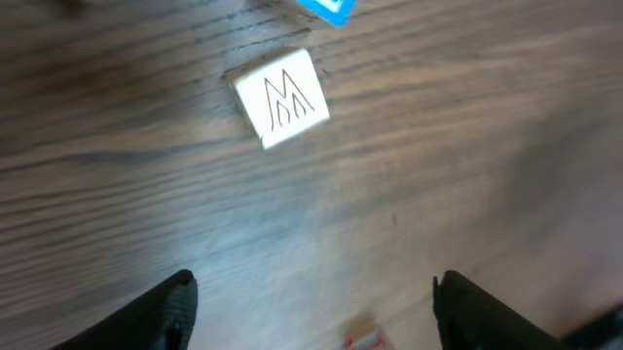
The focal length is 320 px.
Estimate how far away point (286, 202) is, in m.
0.180
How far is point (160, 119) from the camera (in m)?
0.141
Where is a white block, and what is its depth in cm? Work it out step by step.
Position in the image: (275, 86)
Edges: (244, 112), (317, 78)
Apparent size = sqrt((317 - 244)**2 + (112 - 78)**2) = 81 px
Physical size ~ 3.3 cm
Depth = focal length * physical size / apparent size = 320 * 3.3 / 81 = 13.0 cm
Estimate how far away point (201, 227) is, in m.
0.167
